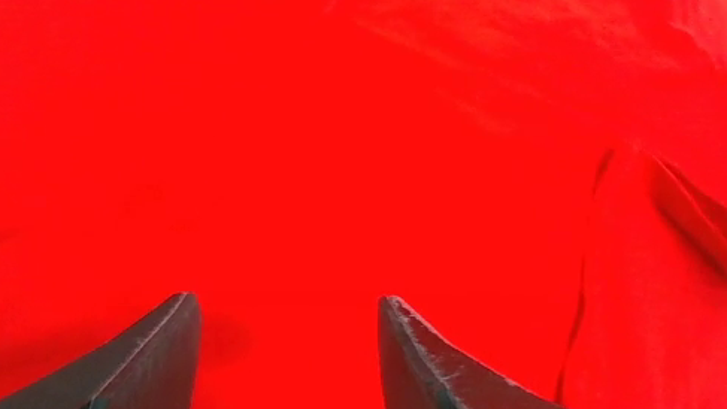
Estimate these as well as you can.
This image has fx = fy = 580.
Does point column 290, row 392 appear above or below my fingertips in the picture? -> below
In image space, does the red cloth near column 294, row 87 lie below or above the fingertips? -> above
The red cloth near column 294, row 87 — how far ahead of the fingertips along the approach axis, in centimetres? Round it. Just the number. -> 11
